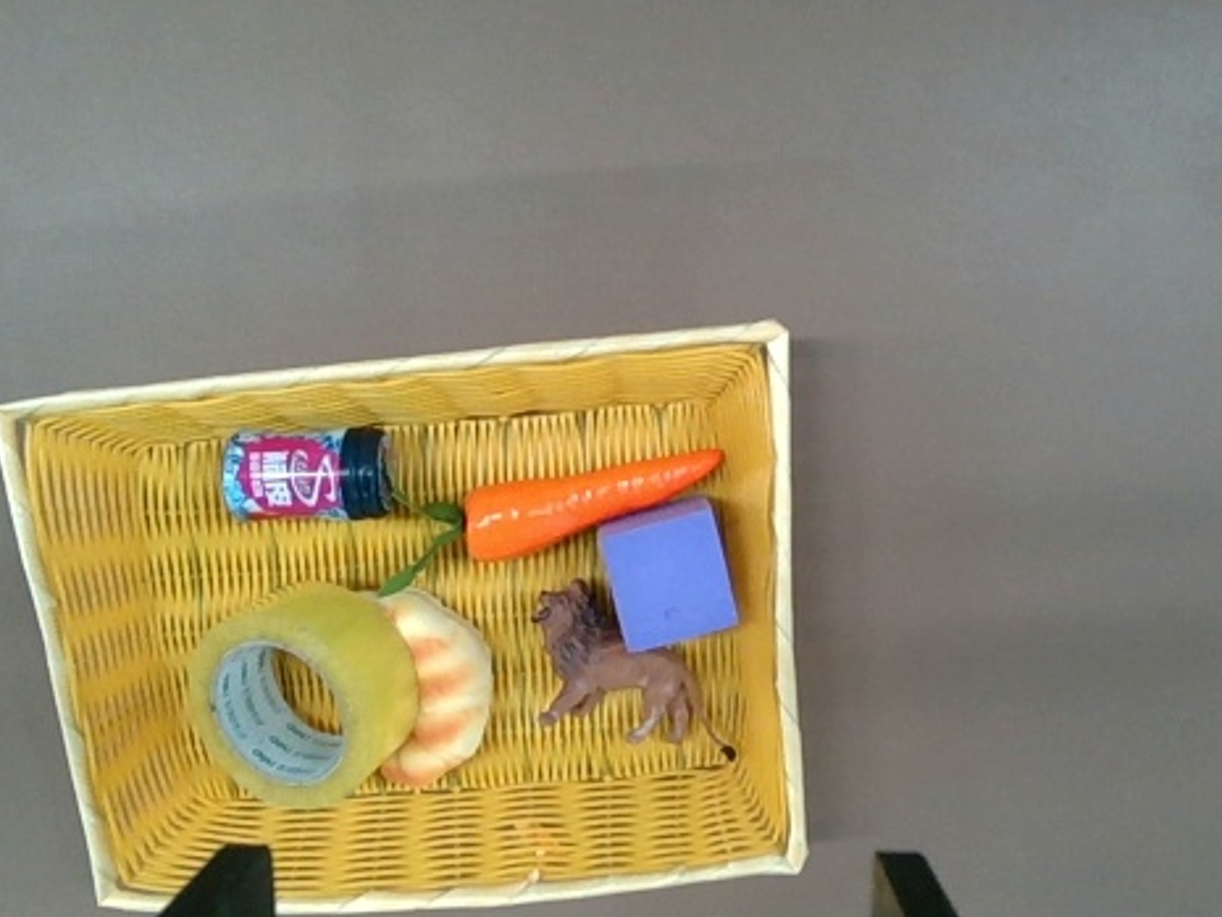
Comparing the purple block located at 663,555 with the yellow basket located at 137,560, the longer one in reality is the yellow basket.
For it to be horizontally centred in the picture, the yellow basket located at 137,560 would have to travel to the right.
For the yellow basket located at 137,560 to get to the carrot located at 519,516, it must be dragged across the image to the right.
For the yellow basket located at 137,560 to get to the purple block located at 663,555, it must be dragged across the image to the right.
